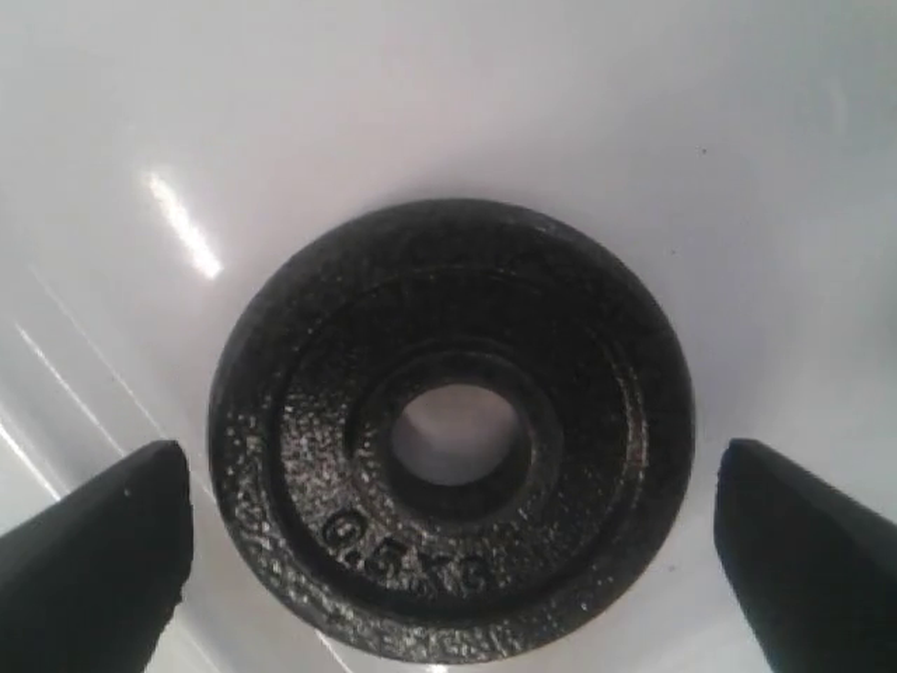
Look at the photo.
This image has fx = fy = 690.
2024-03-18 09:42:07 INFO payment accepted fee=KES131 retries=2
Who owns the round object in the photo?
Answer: The photo can't tell us who owns it.
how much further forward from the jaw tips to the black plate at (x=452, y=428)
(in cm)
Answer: For the fingertips to be even with the black plate at (x=452, y=428), the arm must advance 2.5 centimetres.
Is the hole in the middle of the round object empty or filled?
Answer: Empty
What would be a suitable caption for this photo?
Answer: Black weight plate on a shiny white surface
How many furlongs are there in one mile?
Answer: There are 8 furlongs in one mile.
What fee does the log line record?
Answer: KES131
